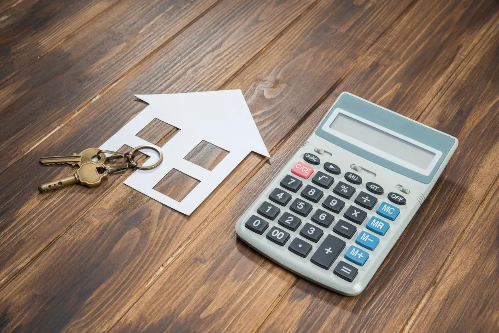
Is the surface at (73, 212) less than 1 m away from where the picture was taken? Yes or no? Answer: Yes
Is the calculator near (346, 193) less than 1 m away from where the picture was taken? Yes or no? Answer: Yes
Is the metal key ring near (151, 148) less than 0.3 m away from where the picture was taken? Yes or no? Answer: No
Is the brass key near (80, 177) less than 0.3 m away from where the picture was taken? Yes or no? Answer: No
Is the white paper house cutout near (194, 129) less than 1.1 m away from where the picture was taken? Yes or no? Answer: Yes
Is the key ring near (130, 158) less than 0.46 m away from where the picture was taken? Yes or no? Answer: No
